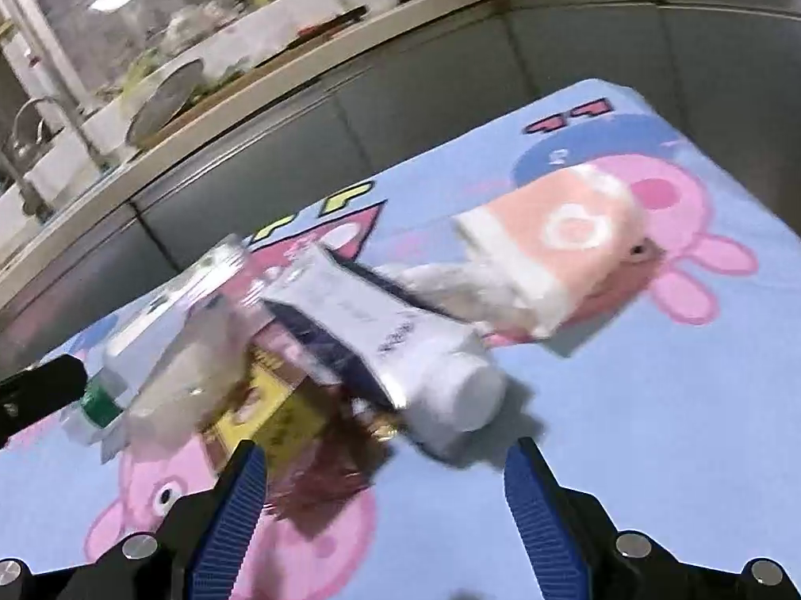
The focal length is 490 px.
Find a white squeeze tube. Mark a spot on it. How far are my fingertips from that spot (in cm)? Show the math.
Where the fingertips would meet: pixel (385, 467), depth ≈ 12.9 cm
White squeeze tube: pixel (378, 335), depth ≈ 20.4 cm
Forward = object depth - fingertip depth = 20.4 - 12.9 = 7.5 cm
Right of the fingertips ≈ -0.2 cm
Down from the fingertips ≈ -3.5 cm
Total distance = sqrt(forward^2 + right^2 + down^2) = sqrt(7.5^2 + (-0.2)^2 + (-3.5)^2) = 8.3 cm
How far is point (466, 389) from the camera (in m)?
0.175
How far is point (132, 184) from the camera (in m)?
0.722
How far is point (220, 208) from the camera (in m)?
0.799
